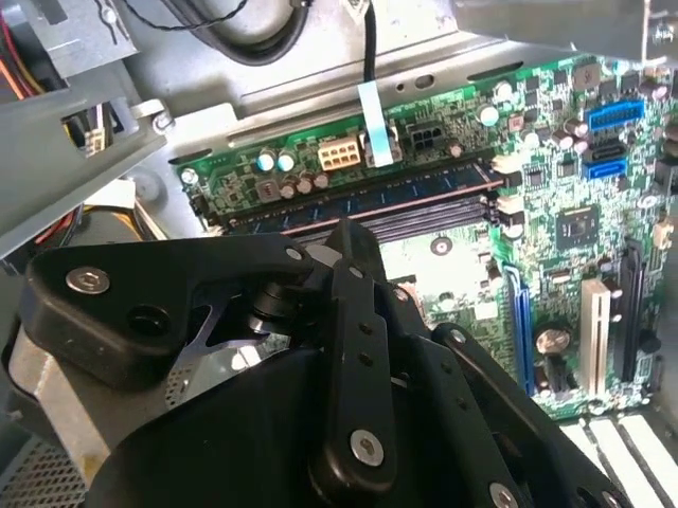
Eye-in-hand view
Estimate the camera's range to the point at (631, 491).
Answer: 9.9 in
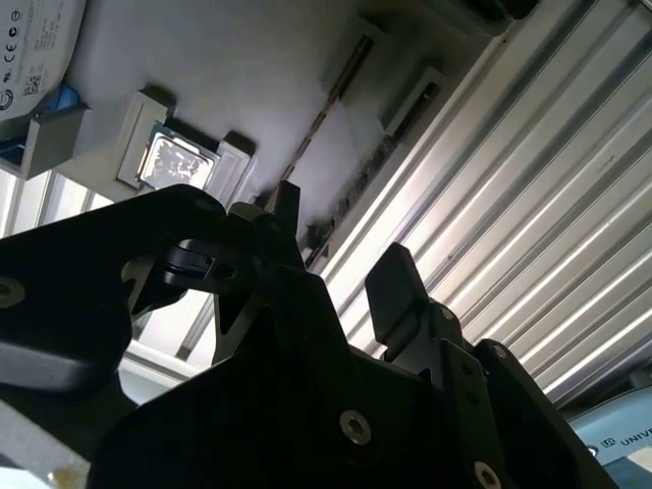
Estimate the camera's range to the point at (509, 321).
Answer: 11.1 in
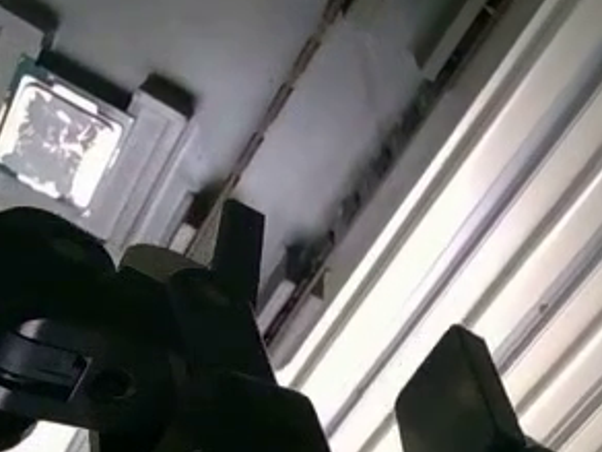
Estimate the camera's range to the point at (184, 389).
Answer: 3.8 in
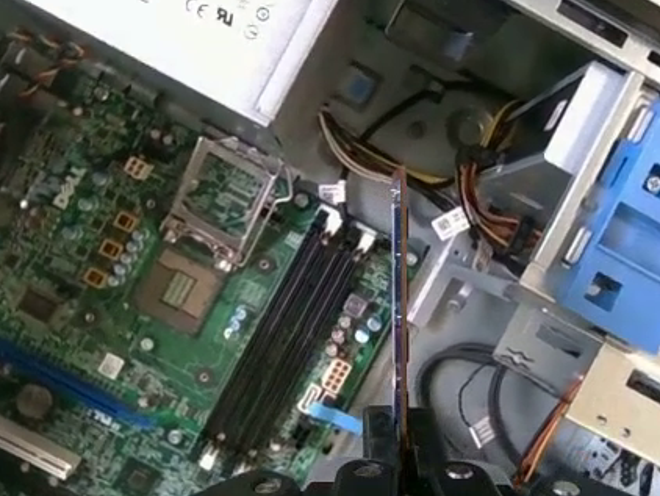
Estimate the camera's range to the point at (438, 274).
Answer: 14.5 in
